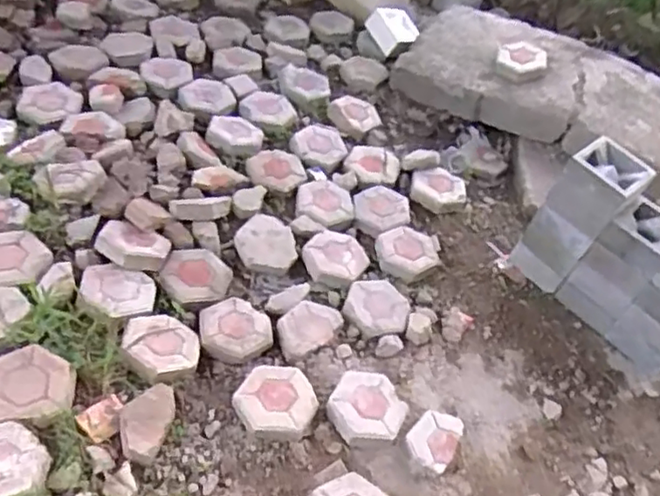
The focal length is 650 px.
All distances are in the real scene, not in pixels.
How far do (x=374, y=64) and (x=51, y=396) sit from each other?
1910 mm

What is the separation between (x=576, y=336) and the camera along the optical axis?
207.4 cm

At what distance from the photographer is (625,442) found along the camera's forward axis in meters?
1.869

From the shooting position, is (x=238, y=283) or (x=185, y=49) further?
(x=185, y=49)

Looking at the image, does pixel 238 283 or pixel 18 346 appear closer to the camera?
pixel 18 346

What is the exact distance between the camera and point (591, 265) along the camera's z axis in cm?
200.4

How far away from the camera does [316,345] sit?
180.6 cm

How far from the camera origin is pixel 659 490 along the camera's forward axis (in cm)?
177.0

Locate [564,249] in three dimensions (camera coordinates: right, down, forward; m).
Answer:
(0.739, 0.004, 2.046)

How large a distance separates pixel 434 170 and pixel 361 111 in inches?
16.39

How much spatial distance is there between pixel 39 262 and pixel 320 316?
2.567ft

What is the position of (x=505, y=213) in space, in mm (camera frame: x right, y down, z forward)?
(643, -126, 2375)

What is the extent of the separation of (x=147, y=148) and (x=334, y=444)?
1.117 meters

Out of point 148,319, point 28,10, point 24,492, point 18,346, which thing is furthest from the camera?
point 28,10

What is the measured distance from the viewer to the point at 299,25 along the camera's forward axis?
2748 mm

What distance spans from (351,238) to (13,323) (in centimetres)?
102.8

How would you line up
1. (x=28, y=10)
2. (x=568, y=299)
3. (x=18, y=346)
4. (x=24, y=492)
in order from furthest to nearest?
(x=28, y=10) > (x=568, y=299) > (x=18, y=346) > (x=24, y=492)

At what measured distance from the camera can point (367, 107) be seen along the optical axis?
256.3 cm

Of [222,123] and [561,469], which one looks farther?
[222,123]

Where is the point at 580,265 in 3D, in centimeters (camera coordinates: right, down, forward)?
(78.4, 5.3, 203.6)

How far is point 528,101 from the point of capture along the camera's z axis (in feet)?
7.948

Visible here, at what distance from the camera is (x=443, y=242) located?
220.9 cm

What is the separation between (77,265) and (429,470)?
1.075 m
